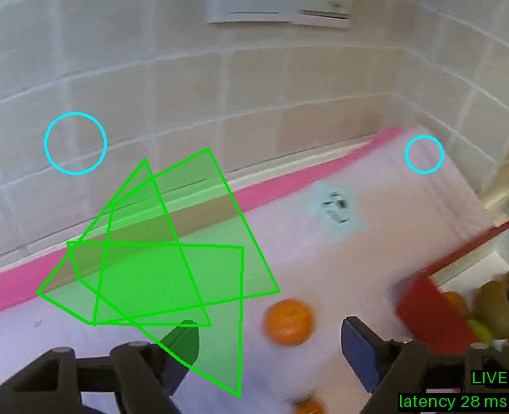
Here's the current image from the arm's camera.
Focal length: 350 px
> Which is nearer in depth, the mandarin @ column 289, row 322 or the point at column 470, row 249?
The mandarin @ column 289, row 322.
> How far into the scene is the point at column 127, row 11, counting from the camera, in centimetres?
About 23.1 centimetres.
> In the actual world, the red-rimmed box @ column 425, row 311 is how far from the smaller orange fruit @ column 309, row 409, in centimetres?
About 14.1 centimetres.
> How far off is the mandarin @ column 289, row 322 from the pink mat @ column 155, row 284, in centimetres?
About 12.7 centimetres.
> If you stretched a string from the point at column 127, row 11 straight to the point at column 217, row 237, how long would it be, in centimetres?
About 23.3 centimetres.
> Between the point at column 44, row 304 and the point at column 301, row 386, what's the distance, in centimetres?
About 23.9 centimetres.
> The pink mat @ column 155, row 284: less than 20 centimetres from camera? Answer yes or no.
No.
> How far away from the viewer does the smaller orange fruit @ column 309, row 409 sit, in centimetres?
About 22.9 centimetres.
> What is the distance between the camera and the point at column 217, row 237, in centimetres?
About 36.1 centimetres.
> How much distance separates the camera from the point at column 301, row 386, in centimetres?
About 25.9 centimetres.
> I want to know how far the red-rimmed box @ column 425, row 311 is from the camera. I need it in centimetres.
About 28.5 centimetres.
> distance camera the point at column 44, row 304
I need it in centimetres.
About 27.4 centimetres.
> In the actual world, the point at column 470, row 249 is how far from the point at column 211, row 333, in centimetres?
About 28.1 centimetres.
